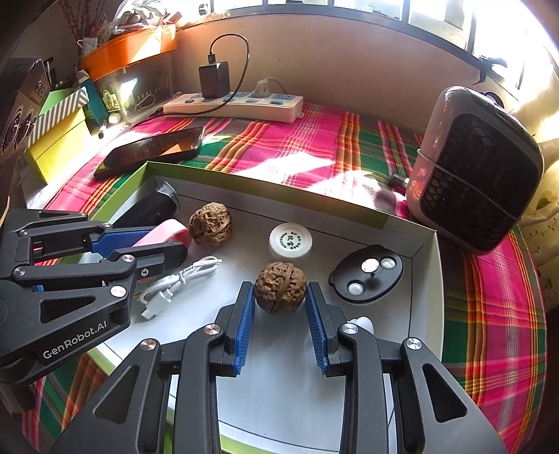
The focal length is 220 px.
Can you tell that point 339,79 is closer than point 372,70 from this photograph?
No

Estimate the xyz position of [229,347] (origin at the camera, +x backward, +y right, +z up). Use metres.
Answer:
(-0.071, -0.018, -0.042)

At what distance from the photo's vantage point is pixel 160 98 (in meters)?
0.408

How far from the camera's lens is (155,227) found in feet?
0.440

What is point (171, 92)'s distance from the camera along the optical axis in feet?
1.397

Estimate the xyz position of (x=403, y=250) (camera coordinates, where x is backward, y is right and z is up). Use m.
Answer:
(-0.137, 0.091, -0.012)

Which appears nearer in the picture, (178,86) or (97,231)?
(97,231)

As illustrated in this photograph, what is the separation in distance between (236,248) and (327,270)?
6.3 cm

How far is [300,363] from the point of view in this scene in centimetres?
10.3

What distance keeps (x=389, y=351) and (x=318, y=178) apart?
0.166 m

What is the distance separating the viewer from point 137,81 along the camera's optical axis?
31.7 centimetres

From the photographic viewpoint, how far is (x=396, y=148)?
26.2cm

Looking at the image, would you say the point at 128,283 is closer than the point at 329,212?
Yes

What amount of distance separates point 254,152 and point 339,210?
13.5 centimetres

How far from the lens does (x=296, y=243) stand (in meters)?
0.128

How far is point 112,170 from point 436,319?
34.2cm

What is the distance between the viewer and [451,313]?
11.6 centimetres

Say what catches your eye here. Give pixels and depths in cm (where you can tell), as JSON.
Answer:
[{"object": "walnut", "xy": [279, 291], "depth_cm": 10.5}, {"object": "white round cap", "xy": [290, 241], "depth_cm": 12.9}, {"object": "white cable", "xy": [178, 283]}]
